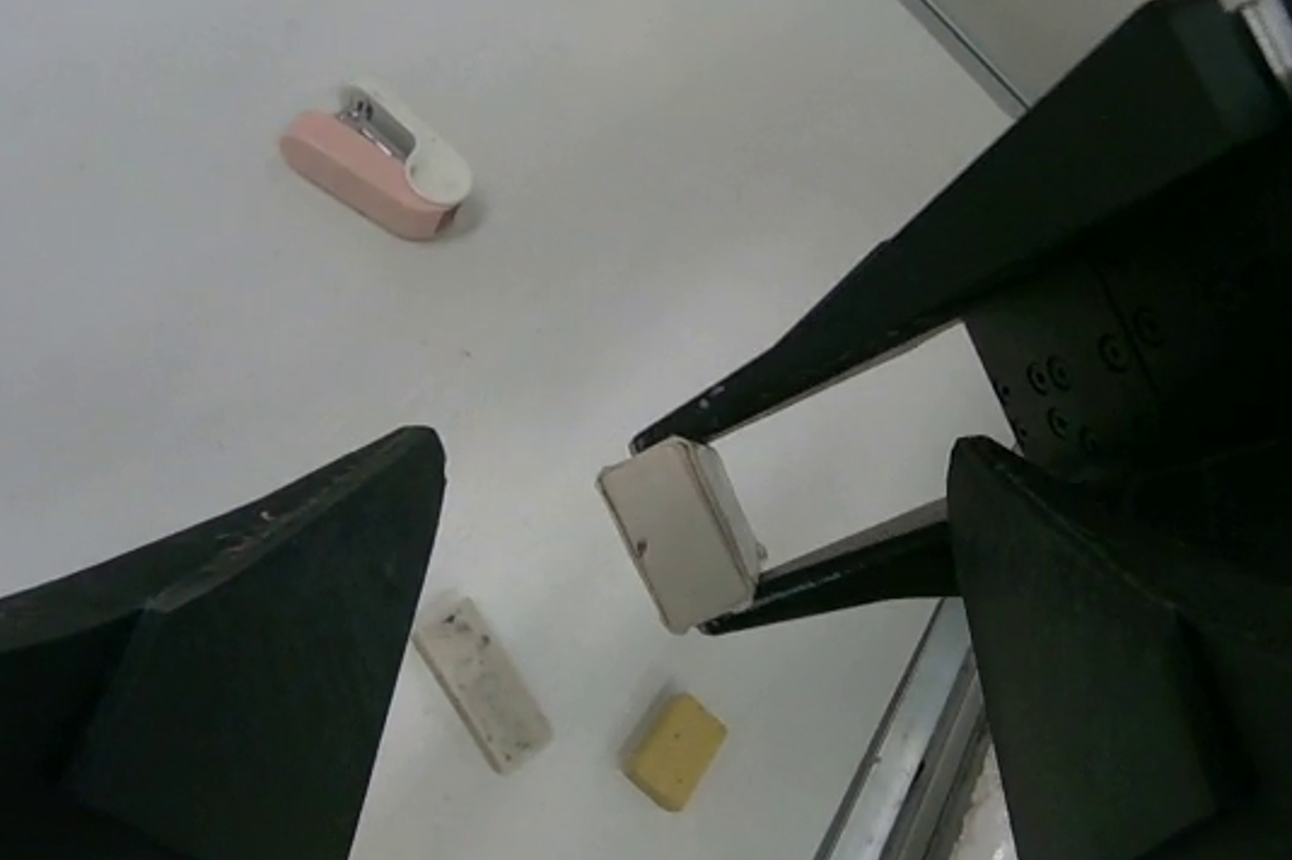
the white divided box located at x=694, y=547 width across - 2.0 cm.
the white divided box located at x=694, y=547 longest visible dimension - 2.9 cm.
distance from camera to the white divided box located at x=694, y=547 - 15.3 cm.
